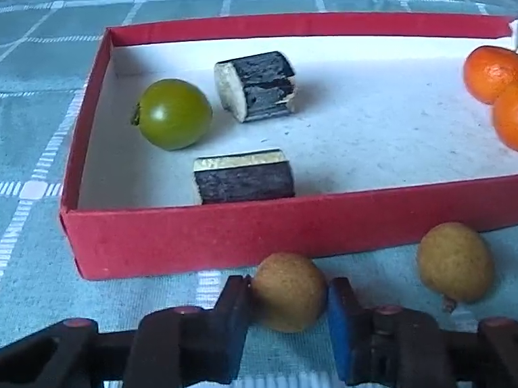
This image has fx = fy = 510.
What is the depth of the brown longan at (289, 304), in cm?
15.3
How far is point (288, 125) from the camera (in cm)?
26.2
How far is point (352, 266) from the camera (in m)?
0.18
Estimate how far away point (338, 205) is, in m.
0.17
